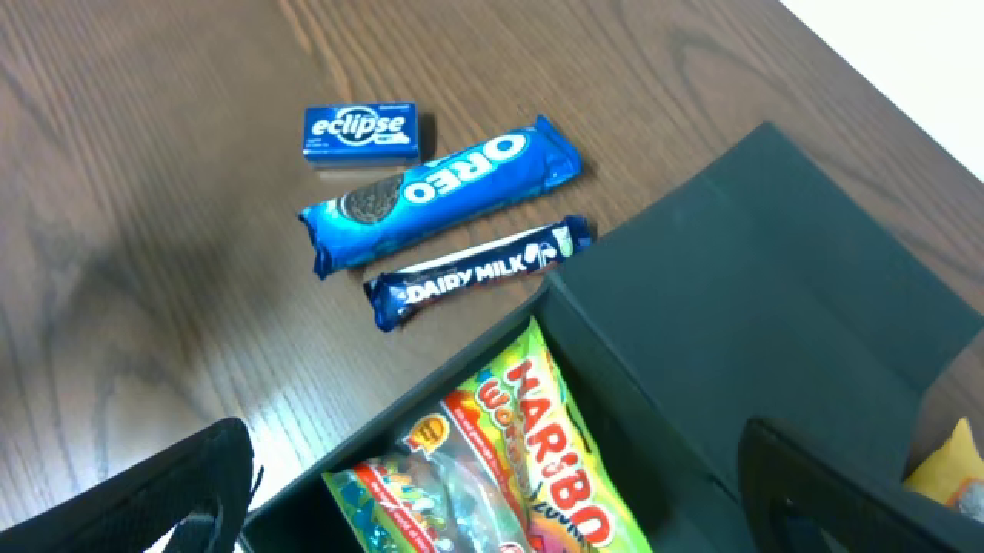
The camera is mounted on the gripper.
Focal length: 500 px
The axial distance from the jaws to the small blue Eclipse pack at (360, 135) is 27.1 centimetres.
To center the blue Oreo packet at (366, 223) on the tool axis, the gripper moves 7.3 centimetres left and 2.5 centimetres down.
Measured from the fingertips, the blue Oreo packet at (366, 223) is 22.4 centimetres away.
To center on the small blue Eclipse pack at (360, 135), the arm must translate left.
